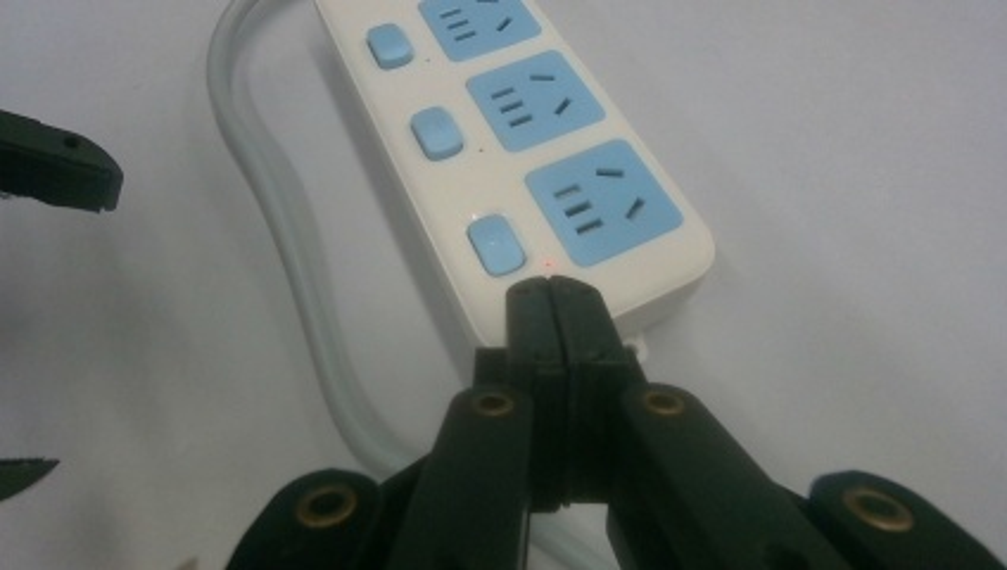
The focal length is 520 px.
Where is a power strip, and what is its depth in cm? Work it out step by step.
Position in the image: (523, 153)
Edges: (409, 197), (607, 98)
Apparent span = √((607 − 409)² + (197 − 98)²) = 221 px
Real span ≈ 7.0 cm
Depth = focal length × real span / apparent span = 520 × 7.0 / 221 = 16.5 cm
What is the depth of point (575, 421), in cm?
7.8
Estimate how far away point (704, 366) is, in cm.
15.6
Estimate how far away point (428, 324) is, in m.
0.162
